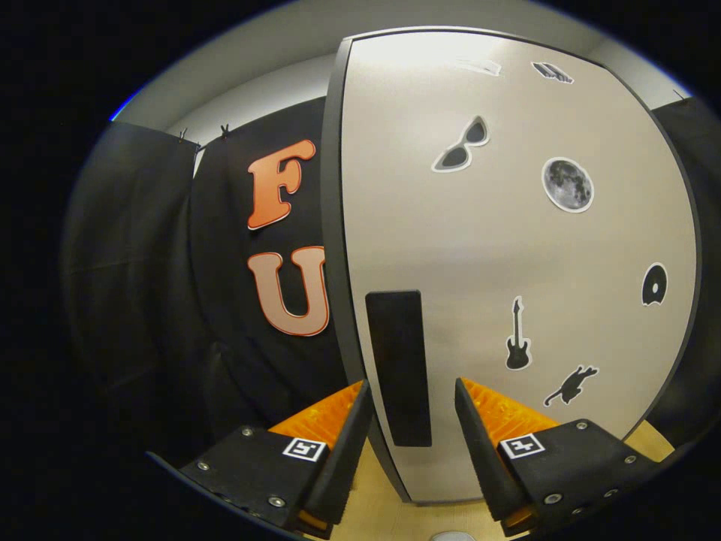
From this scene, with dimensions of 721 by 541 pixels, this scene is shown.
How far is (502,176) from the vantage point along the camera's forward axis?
133mm

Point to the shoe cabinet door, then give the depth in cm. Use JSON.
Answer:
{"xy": [513, 255], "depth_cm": 13.6}

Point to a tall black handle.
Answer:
(398, 367)

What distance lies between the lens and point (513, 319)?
13.8 cm

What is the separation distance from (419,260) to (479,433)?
11.9 cm

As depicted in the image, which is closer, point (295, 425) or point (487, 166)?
point (295, 425)

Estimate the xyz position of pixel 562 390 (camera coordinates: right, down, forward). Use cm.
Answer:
(16.6, 12.1, 13.3)

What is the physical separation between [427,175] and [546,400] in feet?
0.759

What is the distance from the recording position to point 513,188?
0.132 meters

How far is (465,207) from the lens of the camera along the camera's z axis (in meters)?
0.143

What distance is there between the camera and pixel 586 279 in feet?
0.392

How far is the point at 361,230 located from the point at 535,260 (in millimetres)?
119

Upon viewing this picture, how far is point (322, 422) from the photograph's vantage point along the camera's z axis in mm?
89

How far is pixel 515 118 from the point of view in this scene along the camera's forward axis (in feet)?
0.407

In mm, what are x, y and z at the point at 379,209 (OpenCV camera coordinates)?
(11, -46, 158)

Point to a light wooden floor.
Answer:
(378,511)

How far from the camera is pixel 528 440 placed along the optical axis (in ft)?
0.157

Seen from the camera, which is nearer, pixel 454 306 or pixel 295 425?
pixel 295 425

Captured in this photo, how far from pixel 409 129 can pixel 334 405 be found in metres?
0.204
